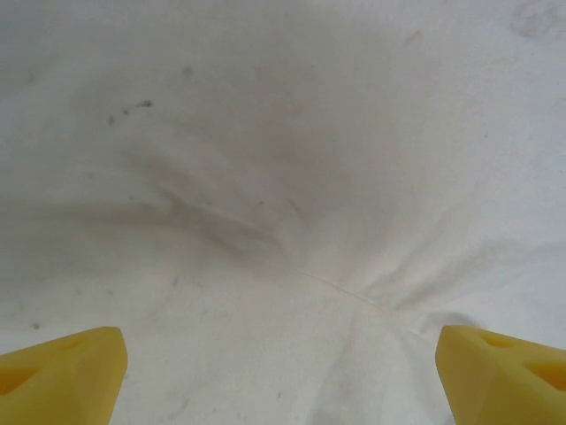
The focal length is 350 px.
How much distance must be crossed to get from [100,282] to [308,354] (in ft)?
0.275

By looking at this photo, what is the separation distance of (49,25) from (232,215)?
0.254 ft

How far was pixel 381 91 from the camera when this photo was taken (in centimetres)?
12.7

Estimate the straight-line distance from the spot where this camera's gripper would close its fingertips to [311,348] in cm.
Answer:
5.4

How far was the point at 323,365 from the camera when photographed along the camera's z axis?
0.144m

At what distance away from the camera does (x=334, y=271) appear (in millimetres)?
137

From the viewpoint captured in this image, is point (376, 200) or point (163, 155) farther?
point (376, 200)

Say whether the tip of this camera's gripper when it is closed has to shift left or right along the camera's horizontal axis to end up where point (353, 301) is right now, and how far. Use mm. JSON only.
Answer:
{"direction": "right", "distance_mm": 30}

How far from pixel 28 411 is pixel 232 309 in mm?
74

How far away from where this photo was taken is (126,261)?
4.60 inches

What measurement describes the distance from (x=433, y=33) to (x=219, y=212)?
102mm

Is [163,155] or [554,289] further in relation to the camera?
[554,289]

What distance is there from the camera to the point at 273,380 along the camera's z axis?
0.140m

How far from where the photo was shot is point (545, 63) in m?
0.142

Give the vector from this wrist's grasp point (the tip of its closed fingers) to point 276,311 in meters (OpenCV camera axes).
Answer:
(-0.001, 0.002, 0.041)

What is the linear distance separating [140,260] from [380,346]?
105 mm

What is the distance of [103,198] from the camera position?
111 millimetres

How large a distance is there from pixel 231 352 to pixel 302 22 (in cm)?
12.1

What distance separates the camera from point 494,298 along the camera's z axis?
0.160 meters

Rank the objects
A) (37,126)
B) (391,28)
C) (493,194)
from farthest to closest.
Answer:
(493,194), (391,28), (37,126)

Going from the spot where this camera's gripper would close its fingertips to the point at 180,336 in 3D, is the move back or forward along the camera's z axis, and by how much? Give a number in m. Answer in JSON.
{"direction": "forward", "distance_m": 0.034}

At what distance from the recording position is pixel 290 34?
11.5 centimetres

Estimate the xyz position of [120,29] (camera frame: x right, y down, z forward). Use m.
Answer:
(-0.047, -0.055, 0.103)

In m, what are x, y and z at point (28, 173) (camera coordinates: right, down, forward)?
(-0.076, -0.012, 0.104)

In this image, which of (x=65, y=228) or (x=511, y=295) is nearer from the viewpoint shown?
(x=65, y=228)

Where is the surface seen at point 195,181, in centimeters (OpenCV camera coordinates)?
(-2.8, -1.1, 11.7)

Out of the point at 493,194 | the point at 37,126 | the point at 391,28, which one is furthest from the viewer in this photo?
the point at 493,194
